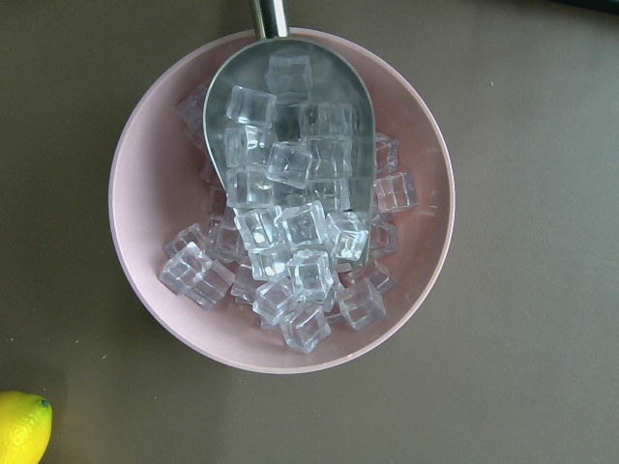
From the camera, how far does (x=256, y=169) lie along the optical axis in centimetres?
26.6

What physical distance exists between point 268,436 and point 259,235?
0.19 m

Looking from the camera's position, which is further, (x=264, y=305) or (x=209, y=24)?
(x=209, y=24)

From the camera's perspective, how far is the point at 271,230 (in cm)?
26.6

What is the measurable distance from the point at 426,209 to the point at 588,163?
0.17m

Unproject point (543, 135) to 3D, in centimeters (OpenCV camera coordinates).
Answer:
(18.4, -7.5, 35.5)

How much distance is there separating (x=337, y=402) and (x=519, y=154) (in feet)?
0.81

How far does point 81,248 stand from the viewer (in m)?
0.35

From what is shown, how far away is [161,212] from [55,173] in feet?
0.38

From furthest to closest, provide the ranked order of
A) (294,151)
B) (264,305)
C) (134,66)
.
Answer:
(134,66) → (264,305) → (294,151)

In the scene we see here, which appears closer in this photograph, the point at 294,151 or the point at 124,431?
the point at 294,151

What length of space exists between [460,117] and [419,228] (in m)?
0.12

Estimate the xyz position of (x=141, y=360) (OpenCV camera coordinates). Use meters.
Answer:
(-0.134, 0.103, 0.354)

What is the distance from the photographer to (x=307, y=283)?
26.8 cm

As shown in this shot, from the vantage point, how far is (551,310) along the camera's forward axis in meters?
0.36

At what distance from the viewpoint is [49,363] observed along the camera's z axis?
0.35 meters

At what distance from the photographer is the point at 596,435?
36.5 centimetres

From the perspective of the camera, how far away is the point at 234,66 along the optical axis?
247 mm

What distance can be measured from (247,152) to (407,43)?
0.17m

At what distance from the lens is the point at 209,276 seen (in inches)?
11.39

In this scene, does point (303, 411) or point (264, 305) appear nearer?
point (264, 305)

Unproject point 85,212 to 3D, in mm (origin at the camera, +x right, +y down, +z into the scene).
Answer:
(-176, -14, 349)

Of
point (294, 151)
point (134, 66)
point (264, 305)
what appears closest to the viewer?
point (294, 151)
